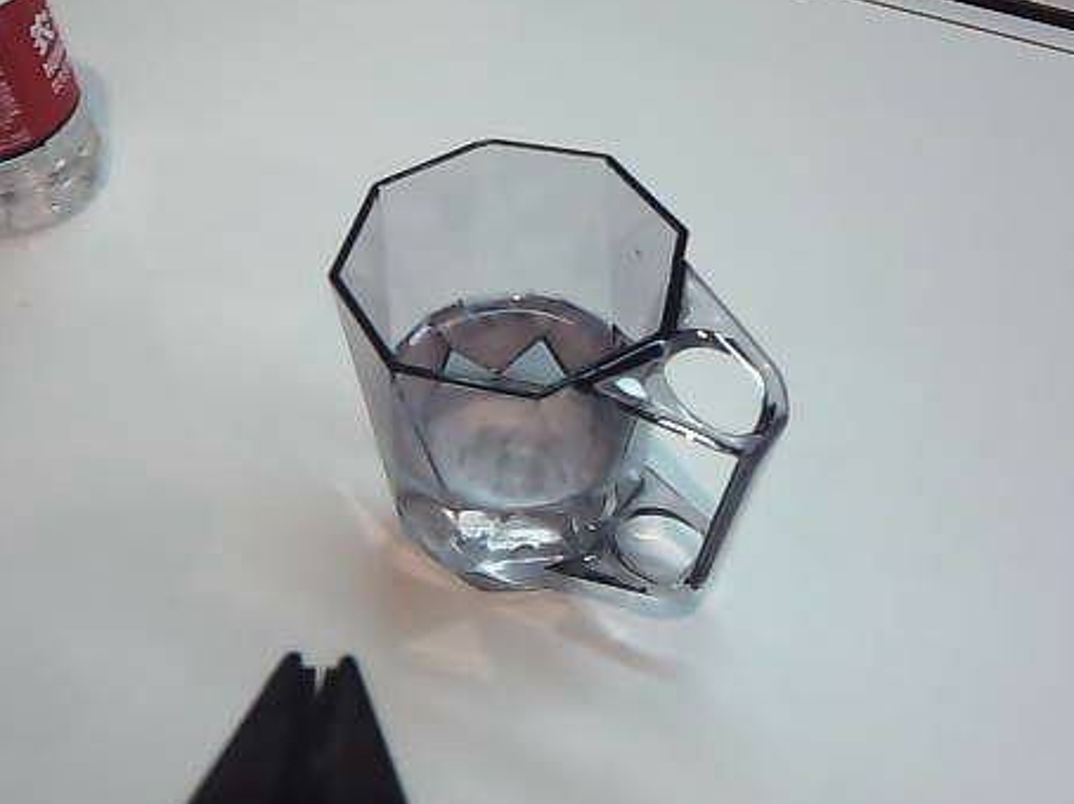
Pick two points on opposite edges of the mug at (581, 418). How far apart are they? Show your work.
Actual size ≈ 12.6 cm
Edge pixels: (502, 140), (630, 590)
Apparent size = √((630 − 502)² + (590 − 140)²) = 468 px
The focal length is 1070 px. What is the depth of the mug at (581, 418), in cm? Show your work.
Depth = focal length × actual size / apparent size = 1070 × 12.6 / 468 = 28.8 cm
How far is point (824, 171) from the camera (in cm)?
40.4
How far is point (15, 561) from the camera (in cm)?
31.5
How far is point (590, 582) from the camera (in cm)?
29.8
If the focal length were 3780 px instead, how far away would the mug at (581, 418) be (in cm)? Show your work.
Depth = focal length × actual size / apparent size = 3780 × 12.6 / 468 = 101.8 cm
